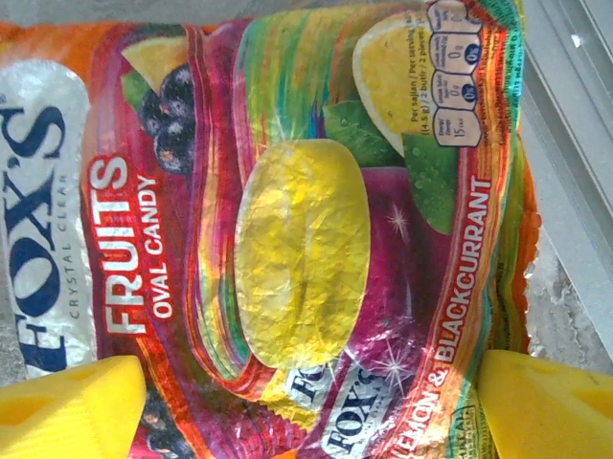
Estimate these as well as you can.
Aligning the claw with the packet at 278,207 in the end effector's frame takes 1 cm left and 4 cm up.
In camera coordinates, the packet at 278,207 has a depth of 8 cm.
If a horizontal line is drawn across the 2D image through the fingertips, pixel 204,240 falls above it.
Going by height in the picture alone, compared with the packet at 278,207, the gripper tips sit lower.
